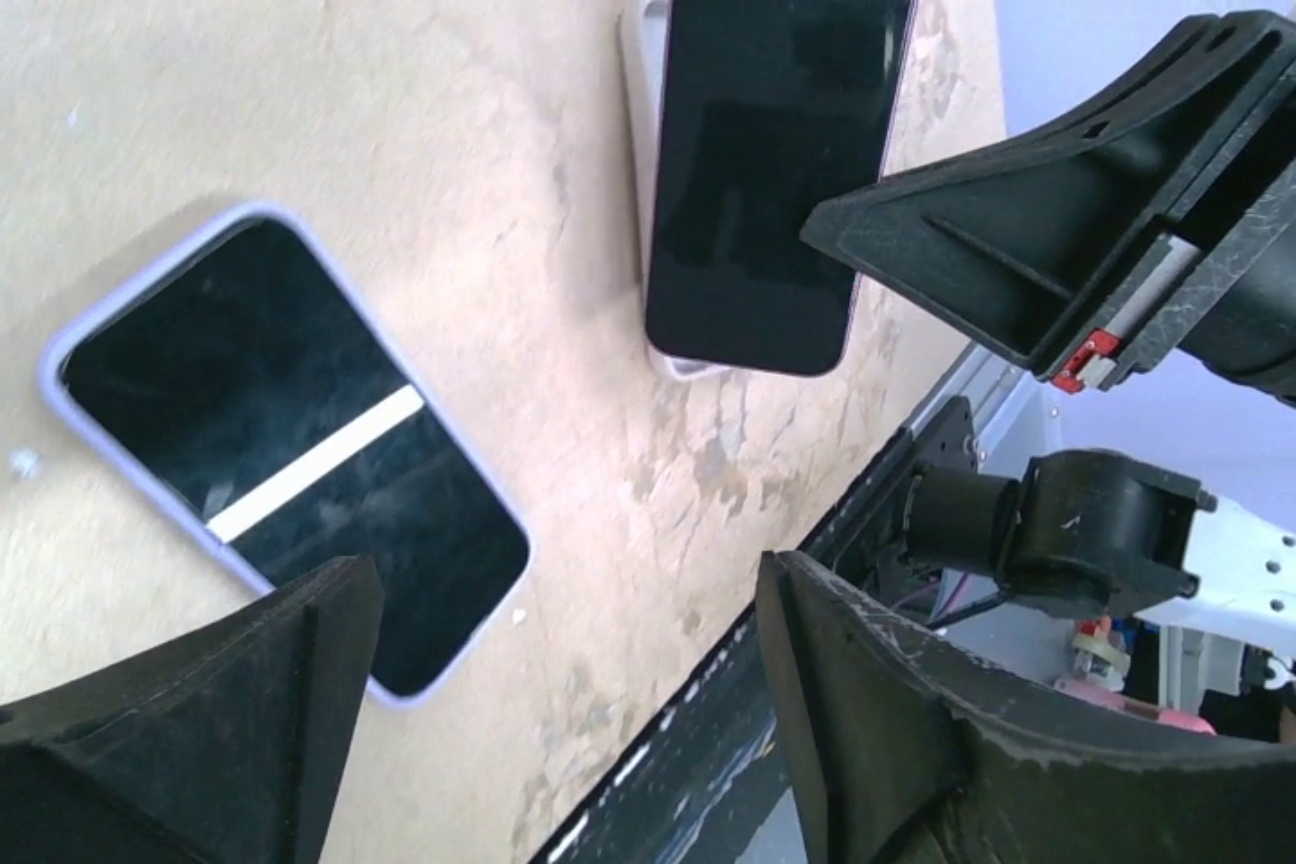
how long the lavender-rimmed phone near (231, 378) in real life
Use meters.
Approx. 0.149 m.
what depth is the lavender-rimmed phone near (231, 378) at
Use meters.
Approx. 0.199 m.
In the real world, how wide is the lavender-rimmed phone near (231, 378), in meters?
Approx. 0.076 m.
